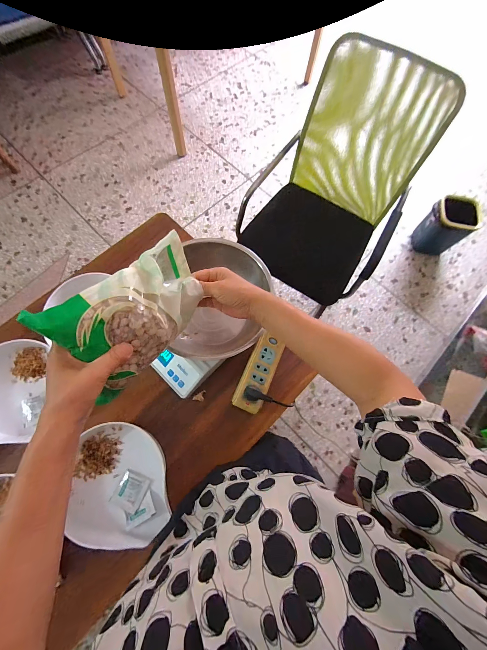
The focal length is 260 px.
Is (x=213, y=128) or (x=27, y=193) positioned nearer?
(x=27, y=193)

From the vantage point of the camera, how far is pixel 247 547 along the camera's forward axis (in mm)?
220

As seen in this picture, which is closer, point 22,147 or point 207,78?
point 22,147

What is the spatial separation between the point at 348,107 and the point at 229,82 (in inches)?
61.26

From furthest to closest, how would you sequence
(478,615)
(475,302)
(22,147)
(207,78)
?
(207,78), (22,147), (475,302), (478,615)

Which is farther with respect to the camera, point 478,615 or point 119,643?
point 119,643

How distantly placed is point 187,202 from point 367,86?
1072 mm

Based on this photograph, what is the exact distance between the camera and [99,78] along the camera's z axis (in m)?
1.865

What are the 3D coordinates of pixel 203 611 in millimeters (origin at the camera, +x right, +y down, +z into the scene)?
(-29, 211, 191)

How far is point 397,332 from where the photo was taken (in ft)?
4.651

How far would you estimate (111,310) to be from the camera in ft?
1.002

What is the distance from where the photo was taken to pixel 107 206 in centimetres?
154.9

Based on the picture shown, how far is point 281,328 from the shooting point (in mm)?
373

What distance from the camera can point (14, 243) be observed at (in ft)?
4.610

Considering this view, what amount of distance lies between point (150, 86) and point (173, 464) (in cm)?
253.7

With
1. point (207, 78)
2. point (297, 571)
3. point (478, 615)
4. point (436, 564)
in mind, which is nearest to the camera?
point (478, 615)

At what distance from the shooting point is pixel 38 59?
66.80 inches

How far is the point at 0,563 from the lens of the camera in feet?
0.746

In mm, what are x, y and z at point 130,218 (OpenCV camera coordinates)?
(-688, -654, 1583)

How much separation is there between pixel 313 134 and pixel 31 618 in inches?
53.31

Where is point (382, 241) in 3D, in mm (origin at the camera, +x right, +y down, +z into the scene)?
(499, -299, 928)

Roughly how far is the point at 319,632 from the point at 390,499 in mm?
97

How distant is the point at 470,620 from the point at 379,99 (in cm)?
119.0
